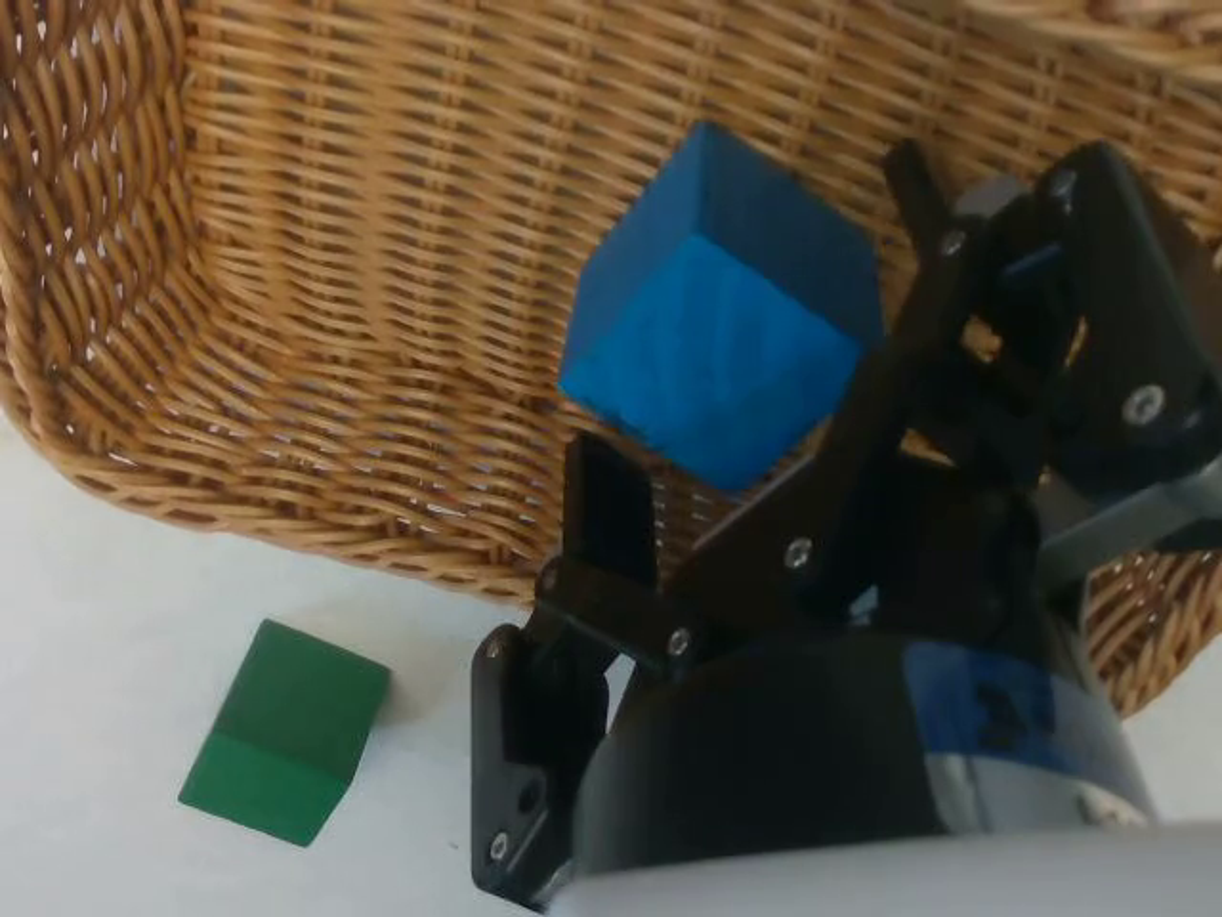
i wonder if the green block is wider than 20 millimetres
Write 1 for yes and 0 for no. 1
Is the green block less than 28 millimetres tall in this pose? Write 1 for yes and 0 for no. 0
